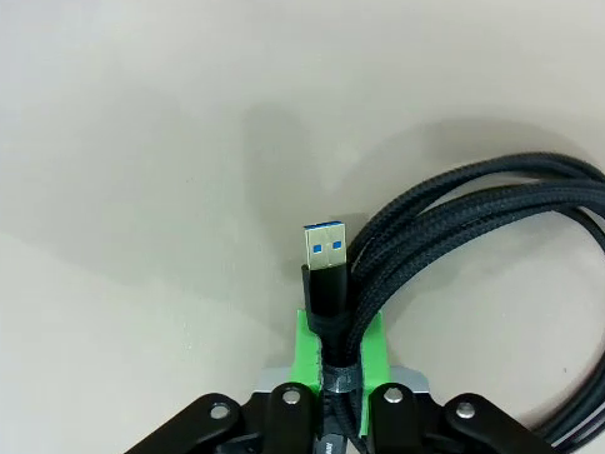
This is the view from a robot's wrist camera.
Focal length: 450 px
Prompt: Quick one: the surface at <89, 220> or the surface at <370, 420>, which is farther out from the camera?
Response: The surface at <89, 220>

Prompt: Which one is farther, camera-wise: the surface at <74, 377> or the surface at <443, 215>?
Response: The surface at <74, 377>

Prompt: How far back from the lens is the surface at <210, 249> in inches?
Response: 5.8 inches

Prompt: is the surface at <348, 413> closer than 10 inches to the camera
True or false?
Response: True

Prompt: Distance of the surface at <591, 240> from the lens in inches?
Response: 5.6 inches

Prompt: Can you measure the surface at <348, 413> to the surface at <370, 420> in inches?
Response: 1.9 inches

